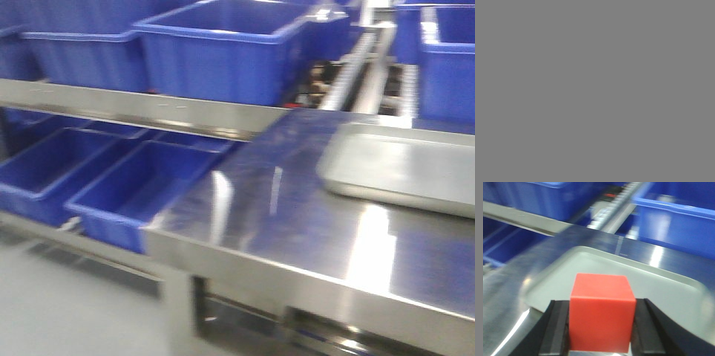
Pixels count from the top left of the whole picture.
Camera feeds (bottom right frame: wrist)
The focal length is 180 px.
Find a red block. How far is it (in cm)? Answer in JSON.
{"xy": [602, 310], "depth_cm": 9.2}
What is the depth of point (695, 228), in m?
0.50
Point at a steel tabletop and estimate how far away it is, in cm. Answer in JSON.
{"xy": [504, 287], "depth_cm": 41.0}
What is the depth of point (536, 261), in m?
0.49
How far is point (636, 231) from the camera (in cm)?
58.5
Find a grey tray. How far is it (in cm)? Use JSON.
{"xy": [664, 287], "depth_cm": 41.5}
